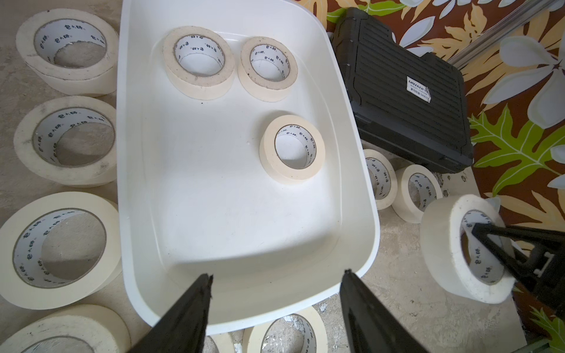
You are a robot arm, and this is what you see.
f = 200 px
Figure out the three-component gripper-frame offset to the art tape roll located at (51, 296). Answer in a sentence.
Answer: The three-part move needed to put the fingertips on the art tape roll located at (51, 296) is 0.241 m left, 0.114 m down and 0.069 m forward.
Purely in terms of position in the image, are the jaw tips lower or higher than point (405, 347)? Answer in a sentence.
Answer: The jaw tips are higher in the image.
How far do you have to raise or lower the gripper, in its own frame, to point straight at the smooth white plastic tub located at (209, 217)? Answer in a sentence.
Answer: The up/down offset of the smooth white plastic tub located at (209, 217) from the tool axis, in the gripper's own frame, is 0.107 m down.
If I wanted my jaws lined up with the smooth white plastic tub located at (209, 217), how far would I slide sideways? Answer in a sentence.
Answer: The horizontal offset in the image from the tool tip to the smooth white plastic tub is 0.110 m left.
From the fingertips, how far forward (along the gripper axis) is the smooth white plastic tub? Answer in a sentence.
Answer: The remaining forward travel before the fingers are even with the smooth white plastic tub is 0.182 m.
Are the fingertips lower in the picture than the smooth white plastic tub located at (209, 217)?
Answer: Yes.
